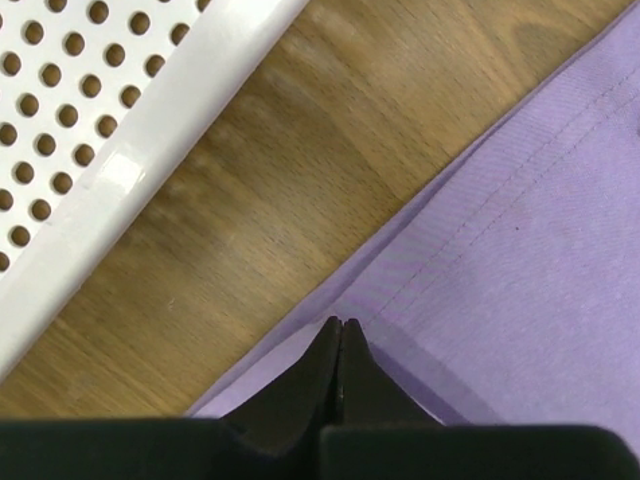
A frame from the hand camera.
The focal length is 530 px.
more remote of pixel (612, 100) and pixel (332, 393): pixel (612, 100)
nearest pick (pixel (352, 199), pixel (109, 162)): pixel (109, 162)
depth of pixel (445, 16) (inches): 6
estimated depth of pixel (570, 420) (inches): 7
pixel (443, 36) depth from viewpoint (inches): 6
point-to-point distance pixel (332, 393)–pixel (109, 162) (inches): 2
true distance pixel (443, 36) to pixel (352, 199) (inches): 2
